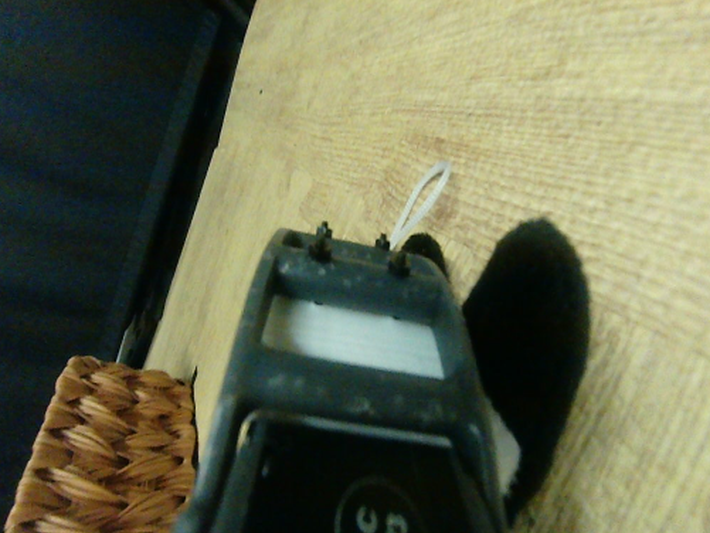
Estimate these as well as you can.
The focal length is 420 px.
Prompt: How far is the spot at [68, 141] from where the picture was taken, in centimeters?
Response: 47.6 centimeters.

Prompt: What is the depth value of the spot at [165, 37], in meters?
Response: It's roughly 0.508 meters from the lens.

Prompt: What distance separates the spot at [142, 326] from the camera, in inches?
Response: It's roughly 21.3 inches from the lens.

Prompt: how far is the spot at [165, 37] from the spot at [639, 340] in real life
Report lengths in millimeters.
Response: About 582 millimeters, straight-line.

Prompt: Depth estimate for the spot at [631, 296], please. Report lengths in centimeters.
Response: Depth: 7.5 centimeters.

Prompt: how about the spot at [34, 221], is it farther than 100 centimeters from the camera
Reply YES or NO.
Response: NO

